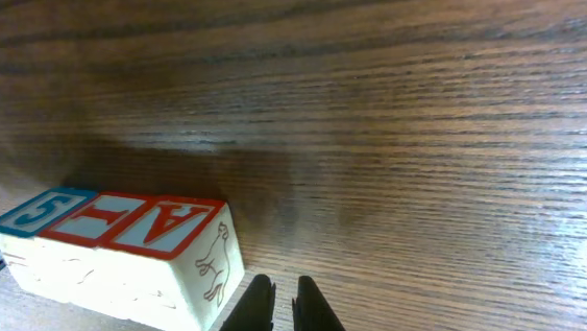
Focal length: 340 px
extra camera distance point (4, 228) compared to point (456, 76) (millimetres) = 47
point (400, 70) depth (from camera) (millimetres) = 79
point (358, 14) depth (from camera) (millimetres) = 77
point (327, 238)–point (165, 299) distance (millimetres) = 53
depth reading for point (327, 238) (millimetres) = 106
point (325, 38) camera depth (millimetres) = 81
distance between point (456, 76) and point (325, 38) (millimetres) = 31
